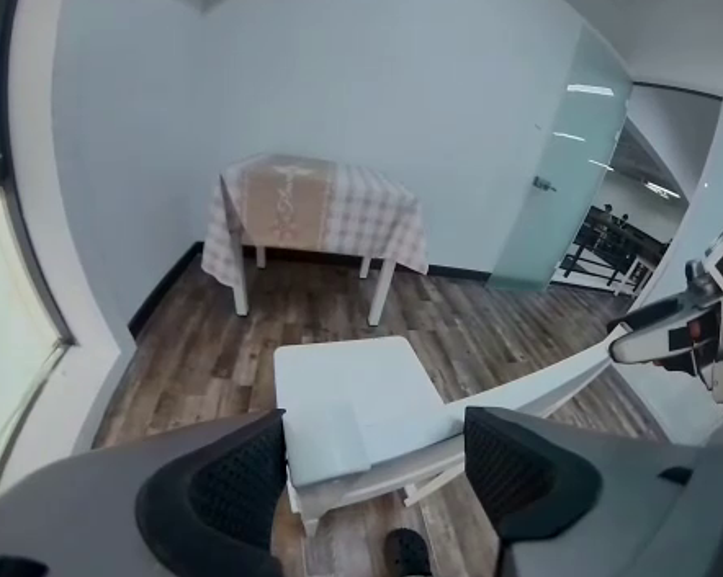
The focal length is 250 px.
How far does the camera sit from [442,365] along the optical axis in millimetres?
1239

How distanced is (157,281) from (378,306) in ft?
4.04

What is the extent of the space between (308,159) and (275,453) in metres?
1.47

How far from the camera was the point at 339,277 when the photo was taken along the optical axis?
5.748 ft

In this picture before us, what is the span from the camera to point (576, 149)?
1.44 metres

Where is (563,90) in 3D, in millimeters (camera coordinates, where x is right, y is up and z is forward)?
(1493, 1526, 1219)

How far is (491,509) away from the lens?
62 mm

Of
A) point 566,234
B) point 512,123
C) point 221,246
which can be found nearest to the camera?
point 221,246

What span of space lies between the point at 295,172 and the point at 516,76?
1648 millimetres

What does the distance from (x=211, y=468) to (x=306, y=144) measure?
162.5 cm

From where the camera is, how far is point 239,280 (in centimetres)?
108.0

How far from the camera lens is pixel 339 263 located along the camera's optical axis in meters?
1.88

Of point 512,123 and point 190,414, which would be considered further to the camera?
point 512,123

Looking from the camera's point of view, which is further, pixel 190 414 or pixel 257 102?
pixel 257 102

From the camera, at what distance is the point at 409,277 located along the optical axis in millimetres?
1956

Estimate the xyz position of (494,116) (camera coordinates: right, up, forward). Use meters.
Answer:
(0.890, 1.189, 1.355)

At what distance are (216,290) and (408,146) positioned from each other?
147.6cm

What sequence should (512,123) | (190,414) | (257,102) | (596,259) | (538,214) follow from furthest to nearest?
(596,259)
(538,214)
(512,123)
(257,102)
(190,414)

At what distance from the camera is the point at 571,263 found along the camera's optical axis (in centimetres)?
258.0

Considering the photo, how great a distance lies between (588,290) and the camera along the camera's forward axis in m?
2.73

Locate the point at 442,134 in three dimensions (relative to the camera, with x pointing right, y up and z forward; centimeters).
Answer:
(51.3, 101.0, 141.2)

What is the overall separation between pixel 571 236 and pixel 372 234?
7.105ft

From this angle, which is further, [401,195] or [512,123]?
[512,123]
